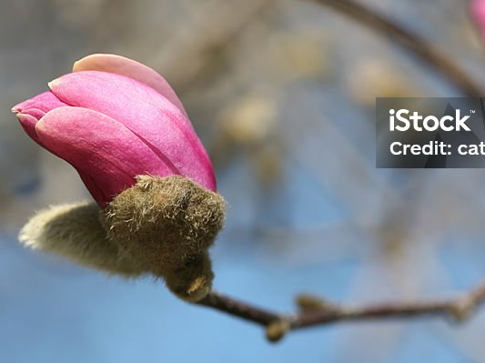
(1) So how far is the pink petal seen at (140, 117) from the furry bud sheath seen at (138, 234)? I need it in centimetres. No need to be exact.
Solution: 2 cm
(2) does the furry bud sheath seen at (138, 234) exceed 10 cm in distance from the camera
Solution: yes
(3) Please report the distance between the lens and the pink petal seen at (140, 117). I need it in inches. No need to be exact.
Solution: 8 in
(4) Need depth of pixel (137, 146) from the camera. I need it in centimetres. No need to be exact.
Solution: 21 cm
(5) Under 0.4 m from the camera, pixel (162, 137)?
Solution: yes
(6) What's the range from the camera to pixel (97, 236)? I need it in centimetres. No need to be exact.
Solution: 22 cm
